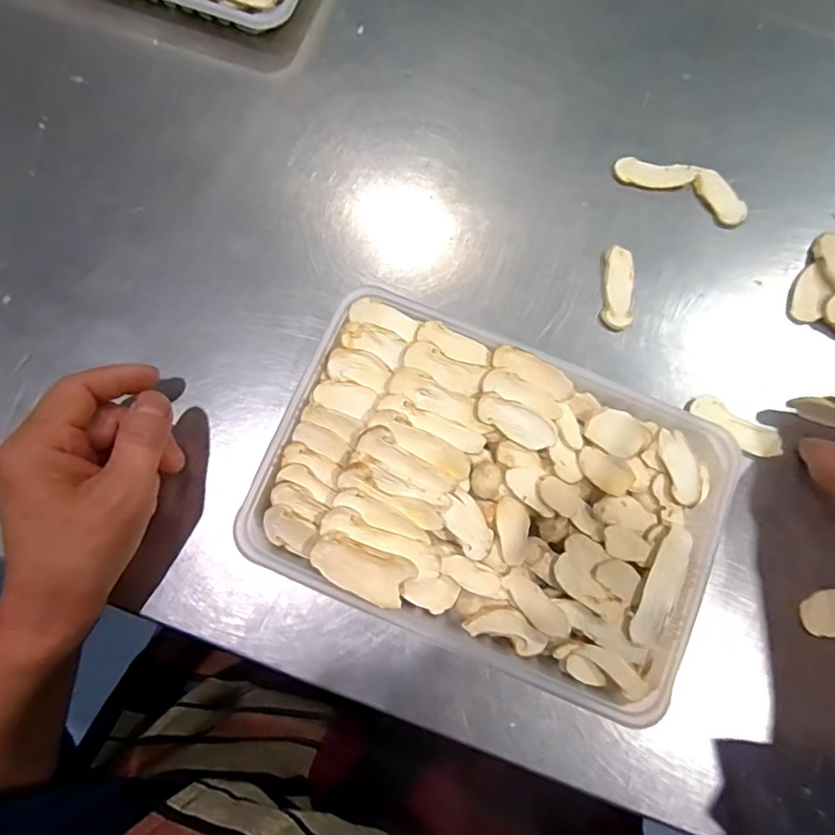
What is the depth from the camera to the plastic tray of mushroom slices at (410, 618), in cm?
29.7
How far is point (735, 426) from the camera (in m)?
0.32
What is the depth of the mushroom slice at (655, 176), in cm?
35.3
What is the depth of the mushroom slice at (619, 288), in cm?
33.7
